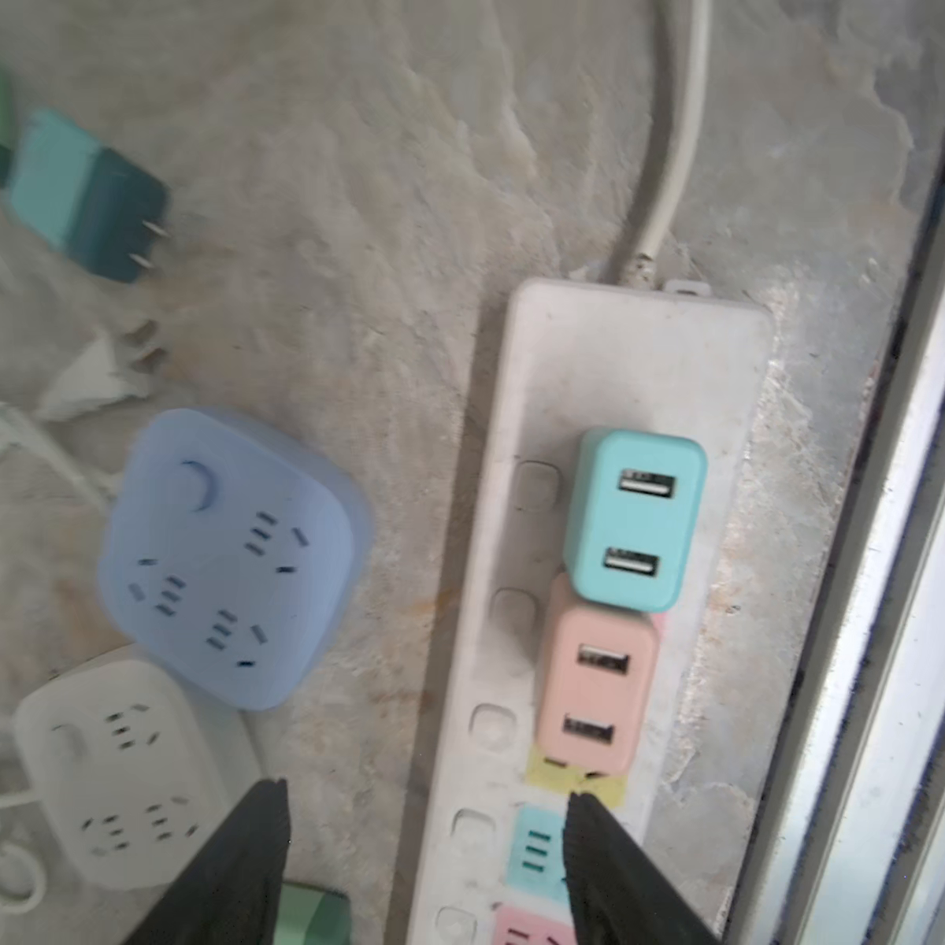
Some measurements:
Query: Where, left or right, would the blue cube socket be in a top-bottom flipped copy of the picture?
Result: Left
Query: If the teal plug at (637, 520) and the blue cube socket are sorted by x with reverse=True, which ends up last, the blue cube socket or the teal plug at (637, 520)?
Result: The blue cube socket
Query: Scanning the photo bottom row first and moving up, which gets encountered earlier, the white power strip or the pink plug at (595, 691)?
Result: The pink plug
Query: A scan reads the image's pixels row by row starting from the top. Which does it reach first, the white power strip or the pink plug at (595, 691)?
Result: The white power strip
Query: Turned upside down by a half turn, would the image show the white power strip in its right half?
Result: No
